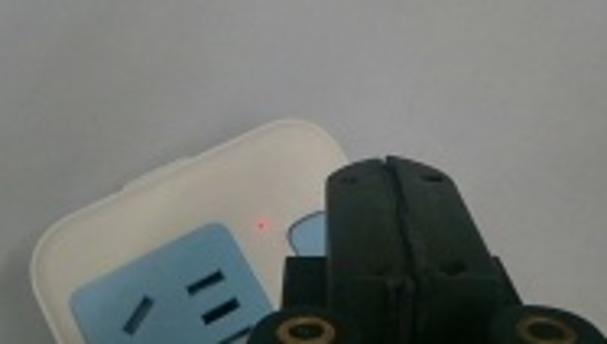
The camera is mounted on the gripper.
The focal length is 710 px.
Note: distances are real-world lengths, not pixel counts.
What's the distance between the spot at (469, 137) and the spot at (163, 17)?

About 0.091 meters.

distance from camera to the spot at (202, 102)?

Around 0.189 meters.

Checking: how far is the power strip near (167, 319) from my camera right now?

Roughly 0.138 meters from the viewpoint.

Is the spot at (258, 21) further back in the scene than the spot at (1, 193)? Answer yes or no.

Yes.

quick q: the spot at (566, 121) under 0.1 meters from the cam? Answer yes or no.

No.

